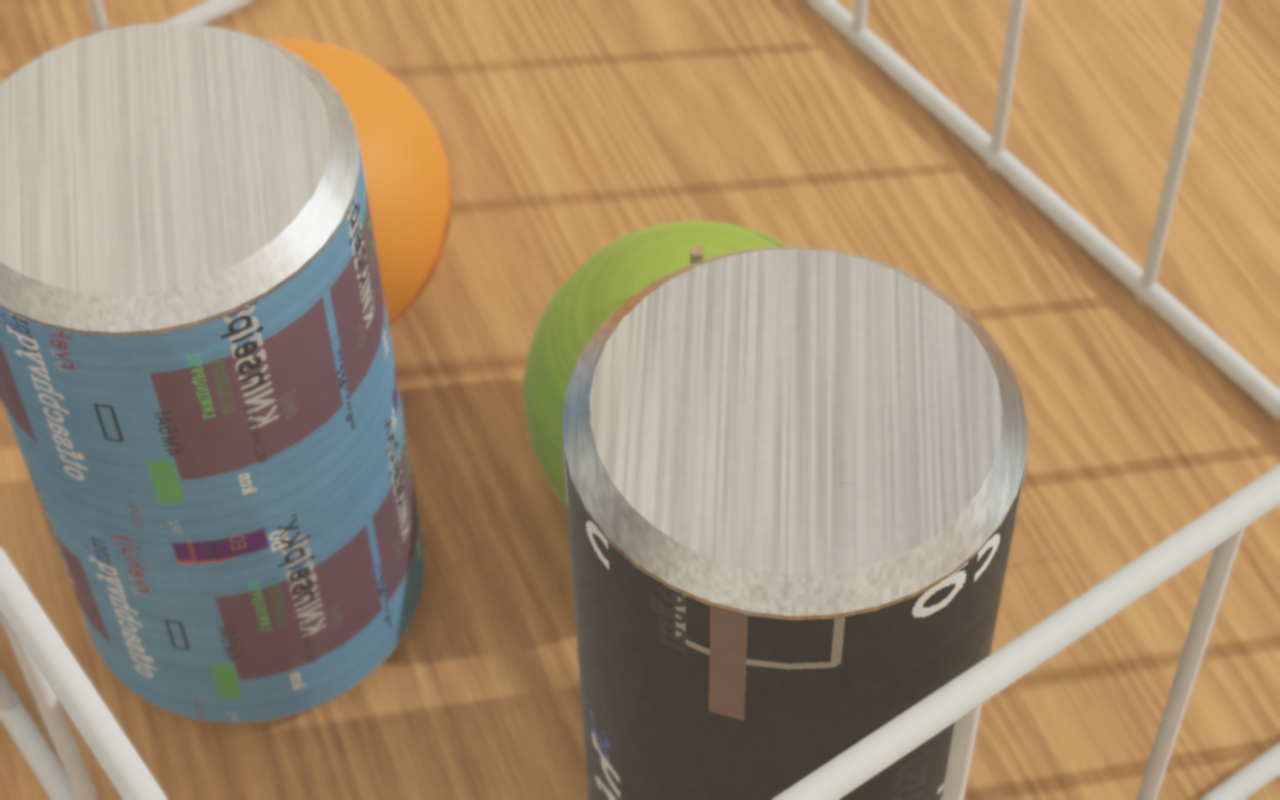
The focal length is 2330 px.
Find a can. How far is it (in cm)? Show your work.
Pixel: (783, 521)
Edge pixels: (569, 537), (1018, 505)
Size in pixels = sqrt((1018 - 569)^2 + (537 - 505)^2) = 450 px
Actual size: about 6.4 cm
Depth = focal length * actual size / size in pixels = 2330 * 6.4 / 450 = 33.1 cm
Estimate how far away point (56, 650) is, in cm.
31.3
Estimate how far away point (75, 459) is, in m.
0.37
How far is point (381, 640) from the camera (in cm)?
43.5
